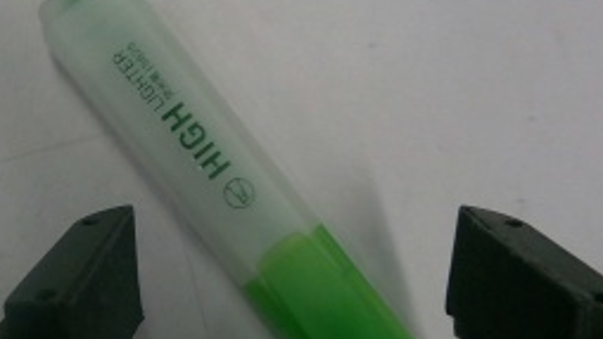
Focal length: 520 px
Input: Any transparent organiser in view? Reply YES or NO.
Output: NO
